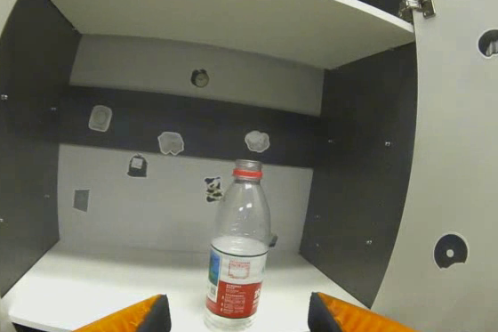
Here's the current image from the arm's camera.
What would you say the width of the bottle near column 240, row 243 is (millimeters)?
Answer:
I'd say 56 mm.
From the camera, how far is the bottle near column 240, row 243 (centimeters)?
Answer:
Looks like 26.8 cm.
